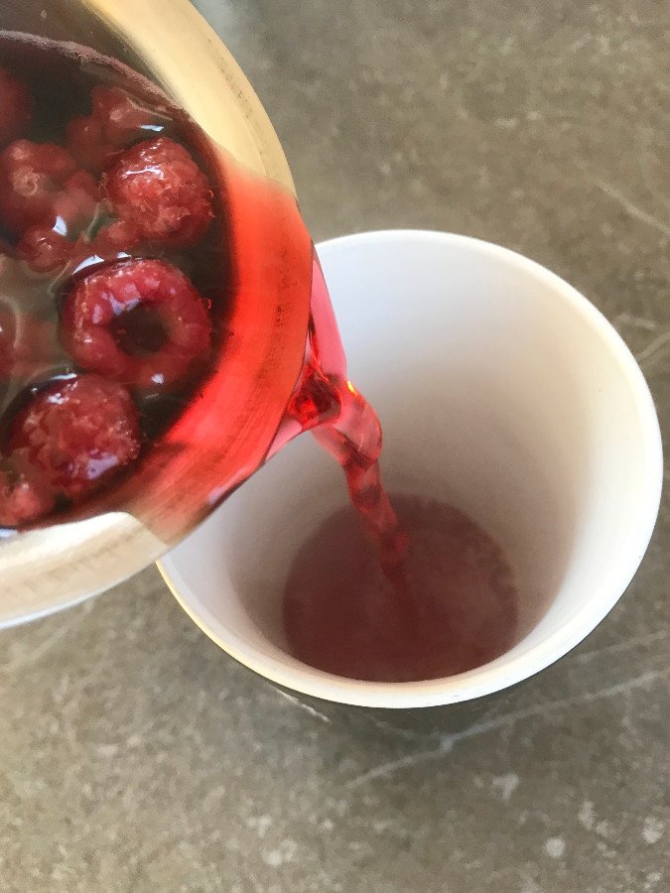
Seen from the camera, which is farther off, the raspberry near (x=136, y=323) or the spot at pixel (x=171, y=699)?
the spot at pixel (x=171, y=699)
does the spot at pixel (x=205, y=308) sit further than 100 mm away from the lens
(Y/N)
Y
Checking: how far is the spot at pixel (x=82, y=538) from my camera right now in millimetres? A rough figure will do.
about 169 mm
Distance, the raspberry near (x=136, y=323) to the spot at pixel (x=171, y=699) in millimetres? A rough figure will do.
about 90 mm
